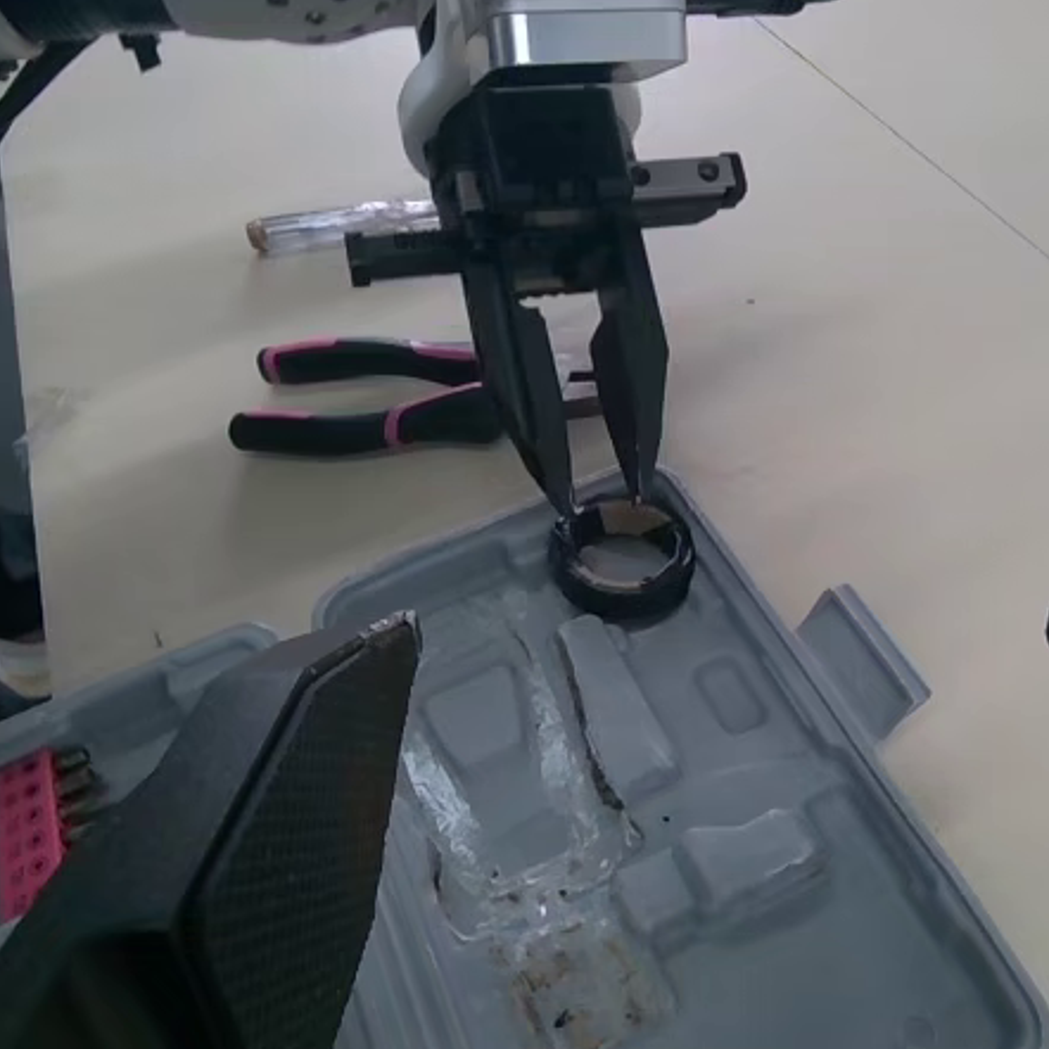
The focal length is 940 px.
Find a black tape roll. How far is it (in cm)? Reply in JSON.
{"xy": [649, 599], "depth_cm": 27.5}
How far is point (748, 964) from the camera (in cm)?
22.1
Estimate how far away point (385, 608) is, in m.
0.287
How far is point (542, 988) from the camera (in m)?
0.220
